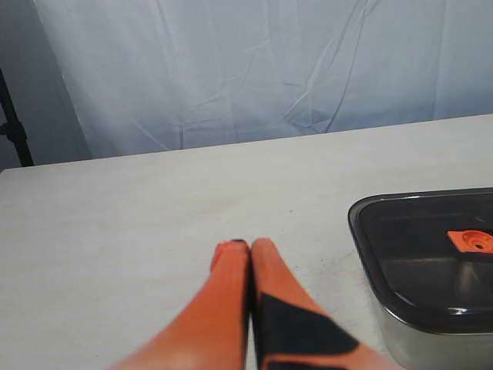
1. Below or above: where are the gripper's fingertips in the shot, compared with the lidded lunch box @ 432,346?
above
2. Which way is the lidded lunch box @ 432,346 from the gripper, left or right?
right
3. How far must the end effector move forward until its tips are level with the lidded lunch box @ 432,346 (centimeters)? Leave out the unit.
9.9
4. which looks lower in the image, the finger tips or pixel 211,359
pixel 211,359
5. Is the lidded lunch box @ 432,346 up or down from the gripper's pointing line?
down
